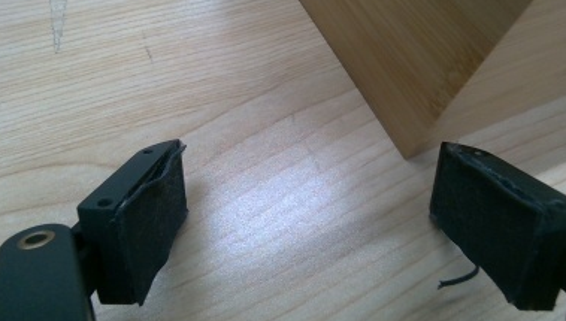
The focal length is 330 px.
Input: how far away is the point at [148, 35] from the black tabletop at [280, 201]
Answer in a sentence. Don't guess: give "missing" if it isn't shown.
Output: missing
Input: The point at [315, 2] vs the tabletop at [294, 223]: is the first one farther from the camera? Don't guess: give "missing" if it isn't shown.
Output: Yep.
Input: the depth at the point at [504, 93]? Answer in a sentence.
Output: The z-distance from the camera to the point at [504, 93] is 9.1 cm.
Input: How far from the camera would you say the point at [280, 97] is? Answer in a sentence.
Output: The point at [280, 97] appears at a camera distance of 12.1 cm.
